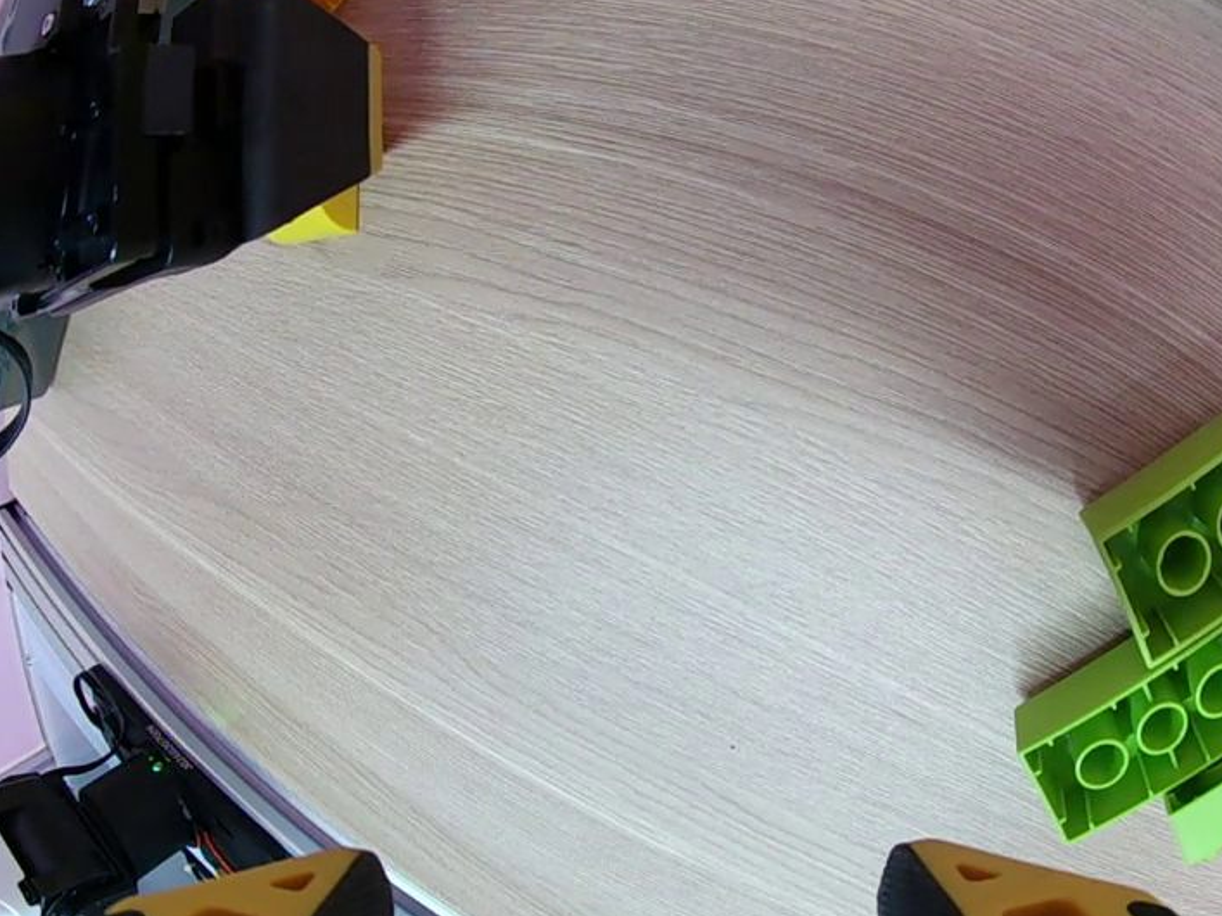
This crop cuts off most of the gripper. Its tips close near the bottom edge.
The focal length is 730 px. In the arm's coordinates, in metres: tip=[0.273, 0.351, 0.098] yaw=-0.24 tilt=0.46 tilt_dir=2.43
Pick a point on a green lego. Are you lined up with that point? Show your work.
Green lego: pixel (1117, 731)
Going straight down, the gripper lands at: (789, 639)
Offset right in the picture: about 0.080 m
Offset up in the picture: about -0.004 m
Picture right, in the arm's axes = (cos(yaw), sin(yaw)) = (cos(-0.24), sin(-0.24)) = (0.971, -0.238)
Picture up, in the arm's axes = (-sin(yaw), cos(yaw)) = (0.238, 0.971)
Move = offset right * picture right + offset up * picture up = 0.080 * (0.971, -0.238) + (-0.004) * (0.238, 0.971) = (0.077, -0.023) m
New position = tip + move = (0.273, 0.351) + (0.077, -0.023) = (0.350, 0.328) m
Distance to move = sqrt(0.077^2 + (-0.023)^2) = 0.080 m
Lined up (within 0.02 m)? 0.080 >= 0.02, so no
